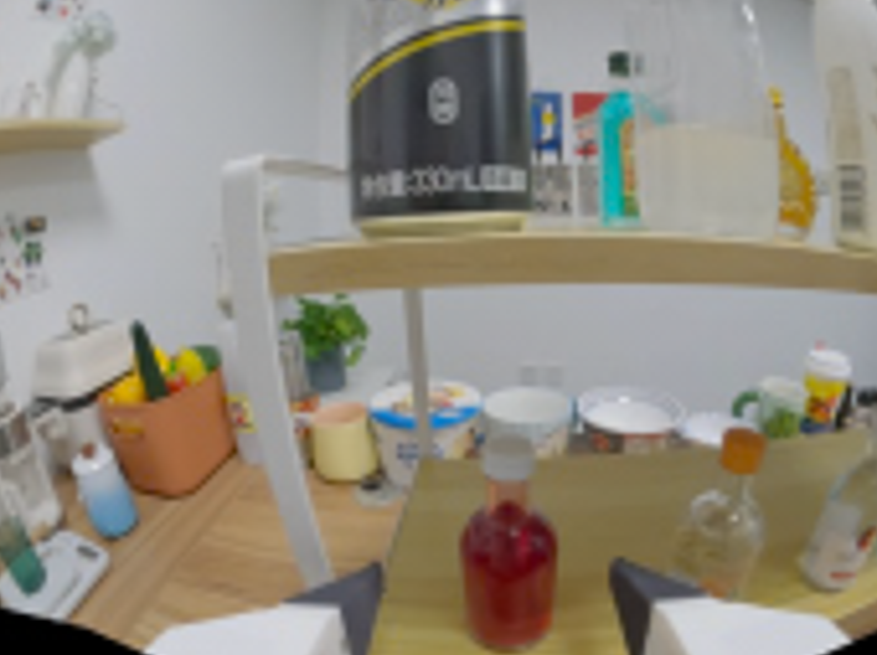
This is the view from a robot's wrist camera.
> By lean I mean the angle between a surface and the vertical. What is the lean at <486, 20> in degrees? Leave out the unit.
1
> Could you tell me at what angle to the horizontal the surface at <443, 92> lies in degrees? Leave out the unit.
87
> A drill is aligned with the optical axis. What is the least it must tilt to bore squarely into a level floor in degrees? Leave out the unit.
77
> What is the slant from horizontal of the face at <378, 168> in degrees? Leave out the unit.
88
